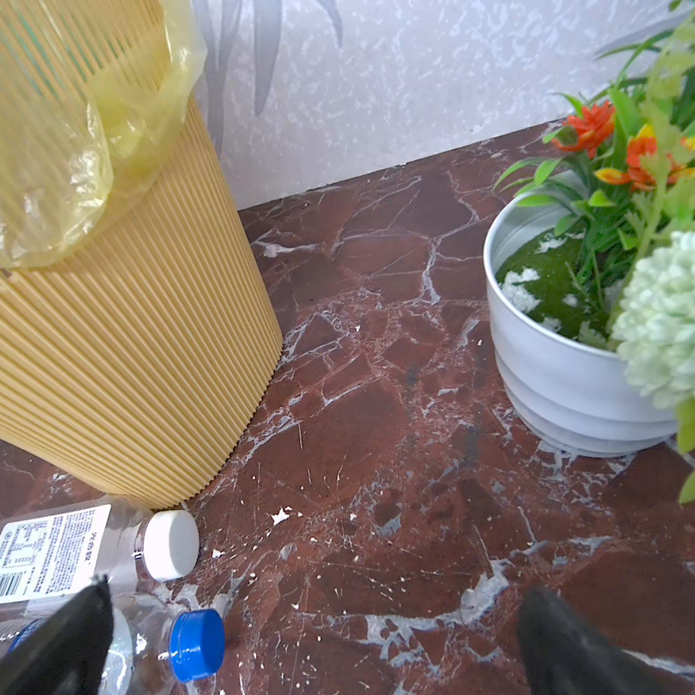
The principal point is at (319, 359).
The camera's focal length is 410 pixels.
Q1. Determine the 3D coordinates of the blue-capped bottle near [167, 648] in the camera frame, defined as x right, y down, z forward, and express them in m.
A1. (-0.078, 0.145, 0.229)

